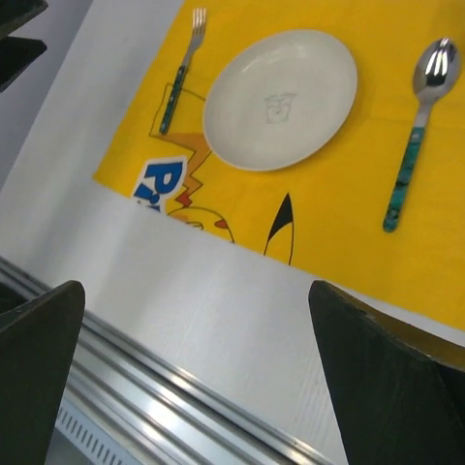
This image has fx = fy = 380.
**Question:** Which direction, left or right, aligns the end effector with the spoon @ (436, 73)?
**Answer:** right

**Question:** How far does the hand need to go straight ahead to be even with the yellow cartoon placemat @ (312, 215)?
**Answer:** 21.3 centimeters

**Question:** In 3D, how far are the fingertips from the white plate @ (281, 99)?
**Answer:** 40.7 centimeters

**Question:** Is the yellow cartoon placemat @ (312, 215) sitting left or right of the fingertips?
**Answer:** right

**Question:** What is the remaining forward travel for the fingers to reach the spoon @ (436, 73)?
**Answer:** 30.0 centimeters

